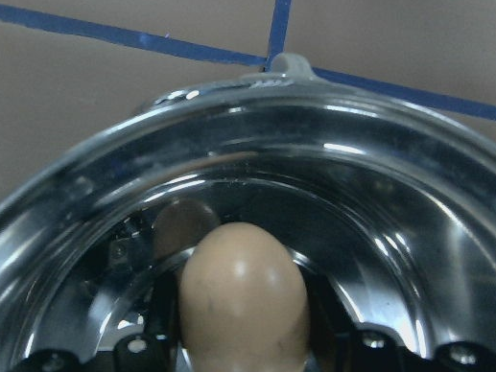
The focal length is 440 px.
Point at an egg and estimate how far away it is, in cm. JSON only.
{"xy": [243, 303], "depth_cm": 13.0}
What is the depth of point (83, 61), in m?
0.246
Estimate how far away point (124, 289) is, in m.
0.191
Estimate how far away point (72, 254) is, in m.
0.147
